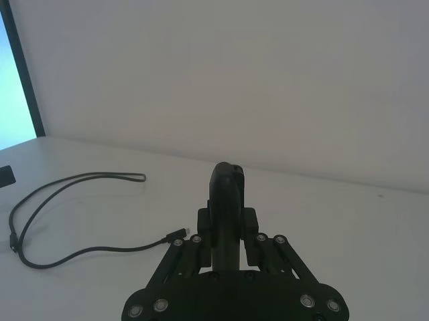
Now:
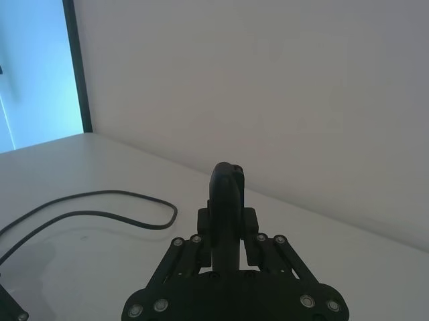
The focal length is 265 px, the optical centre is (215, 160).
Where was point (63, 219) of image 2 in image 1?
[58, 195]
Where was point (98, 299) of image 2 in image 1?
[107, 231]
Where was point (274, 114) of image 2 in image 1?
[204, 99]
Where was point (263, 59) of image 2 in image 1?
[191, 61]
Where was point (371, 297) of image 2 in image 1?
[275, 200]
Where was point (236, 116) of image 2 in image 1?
[177, 104]
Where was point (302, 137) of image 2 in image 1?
[226, 114]
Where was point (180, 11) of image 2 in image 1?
[122, 26]
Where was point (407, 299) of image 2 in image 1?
[294, 198]
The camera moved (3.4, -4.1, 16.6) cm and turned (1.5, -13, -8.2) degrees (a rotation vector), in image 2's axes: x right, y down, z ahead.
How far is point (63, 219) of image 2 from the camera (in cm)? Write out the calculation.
In image 1: (58, 195)
Lens distortion: small
Without the rotation = (58, 195) rotated by (-1.5, 13, 8.2) degrees = (127, 182)
Shift in x = 127 - 63 = 64 px
Pixels from centre = 127 - 215 = -88 px
Depth = (focal length × move right - pixels from centre × move ahead) / shift = (265 × 3.4 - (-88) × 16.6) / 64 = (901 - (-1460.8)) / 64 = 2361.8 / 64 = 36.9 cm
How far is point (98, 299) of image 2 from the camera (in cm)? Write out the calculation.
In image 1: (107, 231)
Lens distortion: small
Without the rotation = (107, 231) rotated by (-1.5, 13, 8.2) degrees = (163, 222)
Shift in y = 222 - 299 = -77 px
Pixels from centre = 222 - 160 = 62 px
Depth = (focal length × move down - pixels from centre × move ahead) / shift = (265 × (-4.1) - 62 × 16.6) / (-77) = (-1086.5 - 1029.2) / (-77) = -2115.7 / (-77) = 27.5 cm
